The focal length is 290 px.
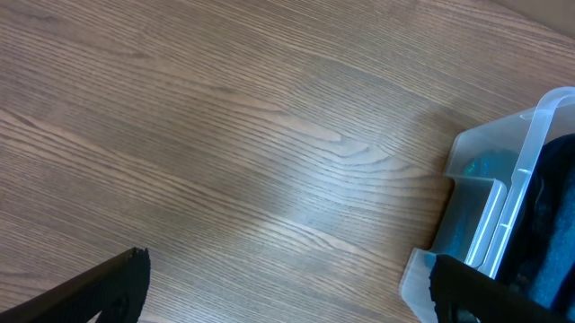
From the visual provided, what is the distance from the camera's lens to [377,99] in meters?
0.378

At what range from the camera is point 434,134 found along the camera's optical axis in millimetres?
384

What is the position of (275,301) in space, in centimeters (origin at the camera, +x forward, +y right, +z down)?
(35.6, -1.8, 17.1)

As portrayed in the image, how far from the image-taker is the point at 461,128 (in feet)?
1.272

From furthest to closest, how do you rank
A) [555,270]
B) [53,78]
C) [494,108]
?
1. [494,108]
2. [53,78]
3. [555,270]

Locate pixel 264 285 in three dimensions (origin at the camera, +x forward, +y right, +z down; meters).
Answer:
(0.355, -0.031, 0.150)

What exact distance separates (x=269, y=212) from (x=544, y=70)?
427 millimetres

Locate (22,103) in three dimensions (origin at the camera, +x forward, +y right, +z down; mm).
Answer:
(336, -311, -69)

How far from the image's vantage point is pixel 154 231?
34.5 cm

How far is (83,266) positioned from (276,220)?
23.1 centimetres

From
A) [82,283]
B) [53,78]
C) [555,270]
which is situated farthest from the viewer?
[53,78]

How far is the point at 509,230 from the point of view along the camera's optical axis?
0.800ft

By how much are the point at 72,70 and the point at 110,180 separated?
139mm

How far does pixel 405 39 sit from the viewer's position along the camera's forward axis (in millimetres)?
384

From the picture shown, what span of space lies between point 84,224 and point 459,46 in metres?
0.526

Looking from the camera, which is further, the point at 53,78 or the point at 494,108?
the point at 494,108

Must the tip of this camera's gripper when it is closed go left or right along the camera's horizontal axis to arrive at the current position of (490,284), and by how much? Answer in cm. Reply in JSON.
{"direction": "right", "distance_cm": 5.0}

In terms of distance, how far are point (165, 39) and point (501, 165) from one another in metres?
0.401

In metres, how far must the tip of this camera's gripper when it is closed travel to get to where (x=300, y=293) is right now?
0.294

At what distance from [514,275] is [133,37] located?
48.3cm

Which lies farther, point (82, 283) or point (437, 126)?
point (437, 126)

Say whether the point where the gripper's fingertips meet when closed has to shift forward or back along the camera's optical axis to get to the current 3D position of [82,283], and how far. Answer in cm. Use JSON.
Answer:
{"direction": "back", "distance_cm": 2.7}

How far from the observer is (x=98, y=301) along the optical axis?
7.2 cm

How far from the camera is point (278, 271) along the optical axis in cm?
35.8

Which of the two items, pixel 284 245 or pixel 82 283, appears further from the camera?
pixel 284 245

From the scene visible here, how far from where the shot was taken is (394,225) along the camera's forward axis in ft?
1.228

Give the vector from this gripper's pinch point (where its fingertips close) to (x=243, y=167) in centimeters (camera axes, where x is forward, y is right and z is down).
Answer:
(26.3, -5.5, -2.8)
